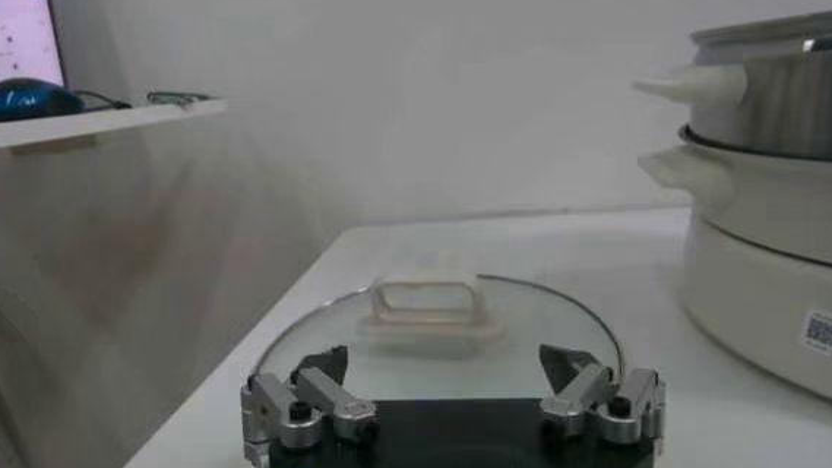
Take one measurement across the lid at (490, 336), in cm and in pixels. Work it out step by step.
Physical size ~ 28.7 cm
Edges: (276, 341), (611, 334)
Size in the image = sqrt((611 - 276)**2 + (341 - 334)**2) = 335 px
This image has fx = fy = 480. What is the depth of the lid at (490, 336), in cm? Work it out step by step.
Distance from the camera = focal length * physical size / size in the image = 480 * 28.7 / 335 = 41.1 cm
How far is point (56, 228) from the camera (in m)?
0.835
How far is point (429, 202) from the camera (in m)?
0.722
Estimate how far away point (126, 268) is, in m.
0.840
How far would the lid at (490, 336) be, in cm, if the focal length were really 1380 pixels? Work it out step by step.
Distance from the camera = focal length * physical size / size in the image = 1380 * 28.7 / 335 = 118.2 cm
